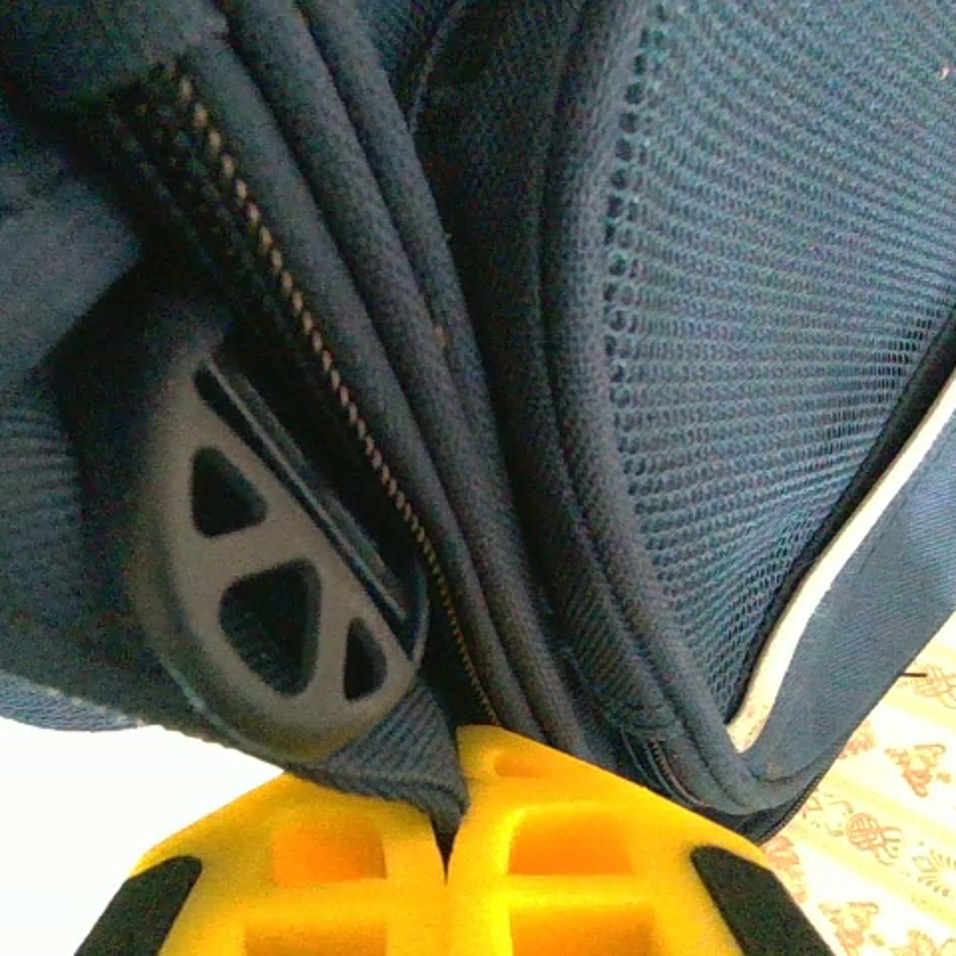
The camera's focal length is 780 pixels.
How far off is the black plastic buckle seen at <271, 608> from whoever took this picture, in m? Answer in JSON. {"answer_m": 0.057}
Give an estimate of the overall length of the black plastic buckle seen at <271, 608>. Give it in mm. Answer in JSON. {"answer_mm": 32}
